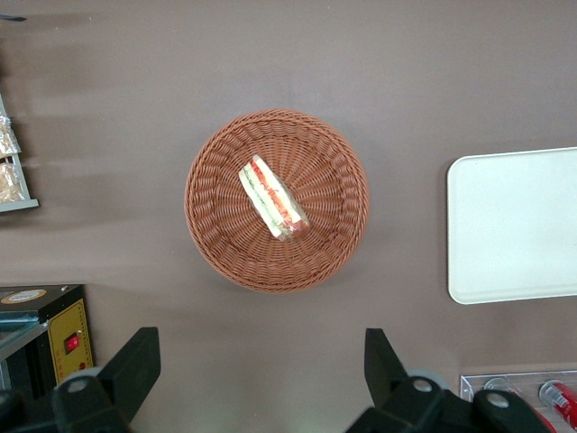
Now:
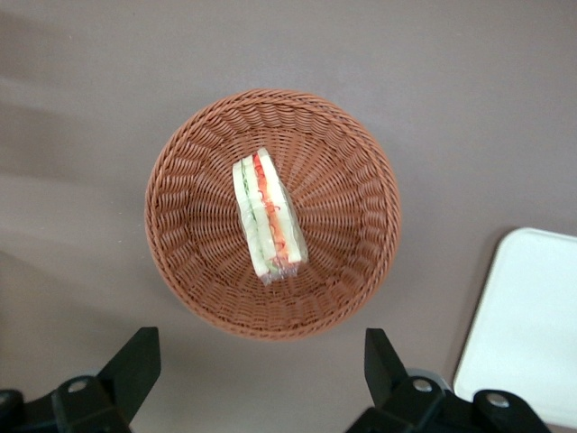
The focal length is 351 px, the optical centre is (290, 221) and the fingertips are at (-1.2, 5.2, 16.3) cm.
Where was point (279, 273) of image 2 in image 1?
[290, 231]
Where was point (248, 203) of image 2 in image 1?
[256, 194]
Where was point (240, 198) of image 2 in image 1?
[249, 193]
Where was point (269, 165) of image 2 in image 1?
[263, 165]
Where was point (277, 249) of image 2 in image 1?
[283, 216]
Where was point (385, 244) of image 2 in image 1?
[359, 196]
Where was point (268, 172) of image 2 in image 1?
[263, 170]
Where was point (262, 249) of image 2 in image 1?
[274, 219]
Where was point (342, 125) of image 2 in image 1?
[304, 123]
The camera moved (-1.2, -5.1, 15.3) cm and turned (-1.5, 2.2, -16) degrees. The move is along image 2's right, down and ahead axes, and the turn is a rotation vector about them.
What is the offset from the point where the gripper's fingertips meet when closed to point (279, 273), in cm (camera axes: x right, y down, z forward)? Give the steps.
Same point in image 1: (290, 231)
Lens distortion: small
Corrected for the turn = (290, 231) rotated by (1.5, -2.2, 16) degrees = (275, 220)
Shift in y = 220 − 273 = -53 px
Pixels from centre = 220 − 221 = -1 px
Depth = (focal length × move down − pixels from centre × move ahead) / shift = (351 × (-5.1) − (-1) × 15.3) / (-53) = (-1790.1 − (-15.3)) / (-53) = -1774.8 / (-53) = 33.5 cm
Right of the camera = (x − centre x) × depth / focal length = (279 − 290) × 33.5 / 351 = -1.0 cm
Down from the camera = (y − centre y) × depth / focal length = (273 − 221) × 33.5 / 351 = 5.0 cm
From the fingertips = (right, down, depth) − fingertips = (-1.0, 5.0, 33.5) − (-1.2, 5.2, 16.3) = (0.2, -0.2, 17.2) cm
Would the fingertips close on that exact spot? no
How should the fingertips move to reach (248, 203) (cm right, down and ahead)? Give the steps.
Same point in image 1: (256, 194)
Lens distortion: small
Corrected for the turn = (256, 194) rotated by (1.5, -2.2, 16) degrees = (253, 174)
Shift in y = 174 − 203 = -29 px
Pixels from centre = 174 − 221 = -47 px
Depth = (focal length × move down − pixels from centre × move ahead) / shift = (351 × (-5.1) − (-47) × 15.3) / (-29) = (-1790.1 − (-719.1)) / (-29) = -1071 / (-29) = 36.9 cm
Right of the camera = (x − centre x) × depth / focal length = (248 − 290) × 36.9 / 351 = -4.4 cm
Down from the camera = (y − centre y) × depth / focal length = (203 − 221) × 36.9 / 351 = -1.9 cm
From the fingertips = (right, down, depth) − fingertips = (-4.4, -1.9, 36.9) − (-1.2, 5.2, 16.3) = (-3.2, -7.1, 20.6) cm
Would the fingertips close on that exact spot? no
